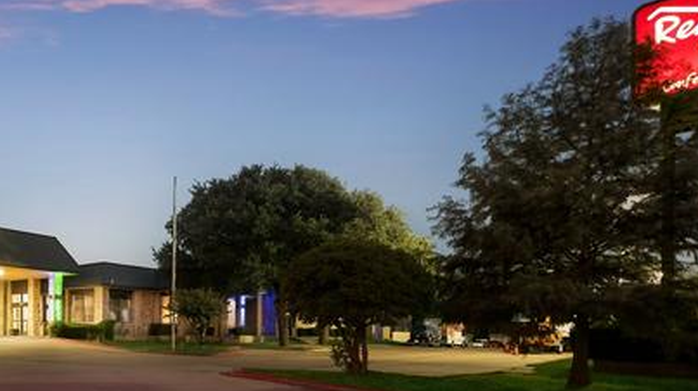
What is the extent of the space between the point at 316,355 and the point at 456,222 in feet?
61.6

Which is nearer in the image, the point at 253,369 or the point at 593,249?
the point at 593,249

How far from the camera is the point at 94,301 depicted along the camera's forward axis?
45845 mm

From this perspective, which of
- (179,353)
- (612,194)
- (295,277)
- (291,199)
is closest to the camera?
(612,194)

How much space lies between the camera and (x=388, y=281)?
65.4 ft

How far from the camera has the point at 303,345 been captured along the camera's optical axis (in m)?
44.6

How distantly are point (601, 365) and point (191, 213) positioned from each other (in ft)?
97.1

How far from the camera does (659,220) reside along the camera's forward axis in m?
16.4

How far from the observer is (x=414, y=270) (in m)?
20.7

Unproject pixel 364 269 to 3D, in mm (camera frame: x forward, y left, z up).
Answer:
(19928, -461, -2293)

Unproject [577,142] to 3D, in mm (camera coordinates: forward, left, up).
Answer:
(17663, -6030, 1378)

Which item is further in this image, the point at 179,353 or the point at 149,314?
the point at 149,314

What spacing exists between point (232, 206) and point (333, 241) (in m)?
22.4

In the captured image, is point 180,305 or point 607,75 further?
point 180,305

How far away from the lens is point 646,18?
26118 millimetres

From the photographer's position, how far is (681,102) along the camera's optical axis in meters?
17.2

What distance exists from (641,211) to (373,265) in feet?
24.7

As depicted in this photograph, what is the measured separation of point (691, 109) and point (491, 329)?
24.5 ft

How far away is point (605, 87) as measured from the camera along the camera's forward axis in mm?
17461

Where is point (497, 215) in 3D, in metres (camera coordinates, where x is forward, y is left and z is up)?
(17.26, -3.89, -0.54)

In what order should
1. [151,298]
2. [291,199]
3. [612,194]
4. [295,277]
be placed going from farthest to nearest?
[151,298], [291,199], [295,277], [612,194]

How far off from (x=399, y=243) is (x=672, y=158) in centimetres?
2813

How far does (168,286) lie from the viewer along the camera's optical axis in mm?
48598
